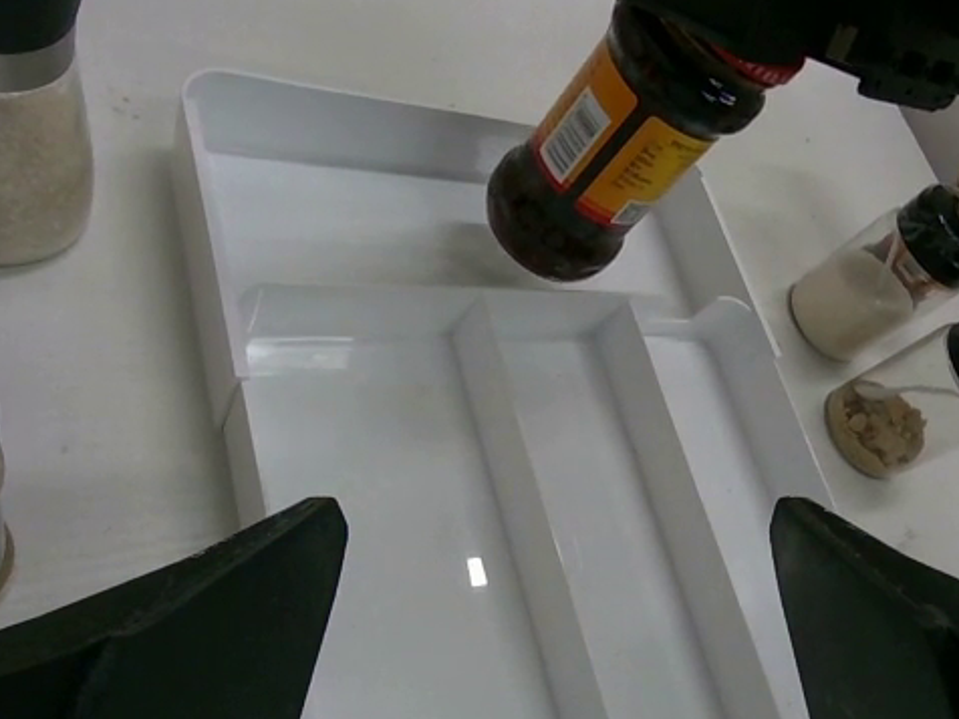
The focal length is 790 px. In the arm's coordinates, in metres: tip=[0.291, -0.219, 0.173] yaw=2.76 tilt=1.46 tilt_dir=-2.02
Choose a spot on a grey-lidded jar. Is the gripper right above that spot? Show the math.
Grey-lidded jar: at (19, 119)
Going straight down, the gripper lands at: (323, 690)
Offset right in the picture ~ -0.132 m
Offset up in the picture ~ 0.131 m
Picture right, in the arm's axes = (cos(yaw), sin(yaw)) = (cos(2.76), sin(2.76)) = (-0.928, 0.372)
Picture up, in the arm's axes = (-sin(yaw), cos(yaw)) = (-0.372, -0.928)
Move = offset right * picture right + offset up * picture up = -0.132 * (-0.928, 0.372) + 0.131 * (-0.372, -0.928) = (0.074, -0.171) m
Target = tip + move = (0.291, -0.219) + (0.074, -0.171) = (0.365, -0.390) m
Distance to move = sqrt(0.074**2 + (-0.171)**2) = 0.186 m
Lined up (within 0.02 m)? 0.186 >= 0.02, so no
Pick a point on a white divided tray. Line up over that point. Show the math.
White divided tray: at (557, 709)
Going straight down, the gripper lands at: (323, 690)
Offset right in the picture ~ 0.089 m
Offset up in the picture ~ 0.003 m
Picture right, in the arm's axes = (cos(yaw), sin(yaw)) = (cos(2.76), sin(2.76)) = (-0.928, 0.372)
Picture up, in the arm's axes = (-sin(yaw), cos(yaw)) = (-0.372, -0.928)
Move = offset right * picture right + offset up * picture up = 0.089 * (-0.928, 0.372) + 0.003 * (-0.372, -0.928) = (-0.084, 0.030) m
Target = tip + move = (0.291, -0.219) + (-0.084, 0.030) = (0.207, -0.189) m
Distance to move = sqrt((-0.084)**2 + 0.030**2) = 0.089 m
Lined up before the move (within 0.02 m)? 0.089 >= 0.02, so no
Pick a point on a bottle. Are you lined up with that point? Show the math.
Bottle: at (659, 93)
Going straight down, the gripper lands at: (323, 690)
Offset right in the picture ~ 0.044 m
Offset up in the picture ~ 0.177 m
Picture right, in the arm's axes = (cos(yaw), sin(yaw)) = (cos(2.76), sin(2.76)) = (-0.928, 0.372)
Picture up, in the arm's axes = (-sin(yaw), cos(yaw)) = (-0.372, -0.928)
Move = offset right * picture right + offset up * picture up = 0.044 * (-0.928, 0.372) + 0.177 * (-0.372, -0.928) = (-0.107, -0.148) m
Target = tip + move = (0.291, -0.219) + (-0.107, -0.148) = (0.184, -0.367) m
Distance to move = sqrt((-0.107)**2 + (-0.148)**2) = 0.183 m
Lined up (within 0.02 m)? 0.183 >= 0.02, so no
